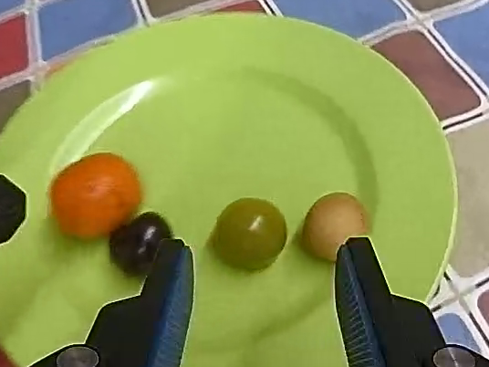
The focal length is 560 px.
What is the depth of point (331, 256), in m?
0.213
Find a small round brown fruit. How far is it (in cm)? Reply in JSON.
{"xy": [338, 217], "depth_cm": 21.2}
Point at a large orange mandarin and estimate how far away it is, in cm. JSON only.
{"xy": [96, 193], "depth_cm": 22.1}
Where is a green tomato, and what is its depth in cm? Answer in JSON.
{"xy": [247, 238], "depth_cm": 21.4}
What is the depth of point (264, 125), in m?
0.276
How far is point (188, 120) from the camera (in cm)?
28.3
